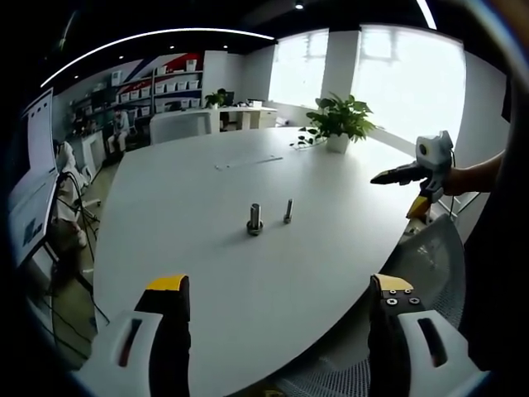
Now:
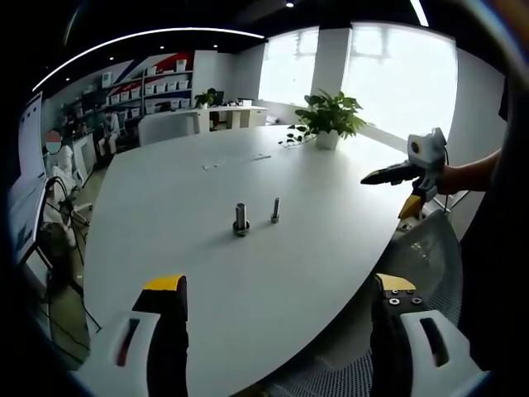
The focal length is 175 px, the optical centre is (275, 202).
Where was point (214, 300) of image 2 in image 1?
[226, 298]
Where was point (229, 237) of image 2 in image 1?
[242, 237]
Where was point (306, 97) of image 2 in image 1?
[317, 100]
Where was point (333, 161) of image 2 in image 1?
[343, 164]
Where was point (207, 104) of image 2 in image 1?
[217, 104]
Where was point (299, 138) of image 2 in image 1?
[310, 140]
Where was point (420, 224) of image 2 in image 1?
[426, 228]
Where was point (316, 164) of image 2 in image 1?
[326, 166]
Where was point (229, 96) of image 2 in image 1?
[239, 97]
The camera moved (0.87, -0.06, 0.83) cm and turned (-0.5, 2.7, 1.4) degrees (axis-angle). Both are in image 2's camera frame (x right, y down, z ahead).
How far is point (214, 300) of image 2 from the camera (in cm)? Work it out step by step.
In image 1: (226, 298)
Lens distortion: too large to triangulate
Estimated depth ~ 22.7 cm
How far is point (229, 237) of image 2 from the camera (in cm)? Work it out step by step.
In image 1: (242, 237)
Lens distortion: small
Corrected for the turn = (242, 237) rotated by (0.5, -2.7, -1.4) degrees = (234, 237)
Shift in x = 234 - 229 = 5 px, too small to triangulate
Estimated depth ~ 34.2 cm
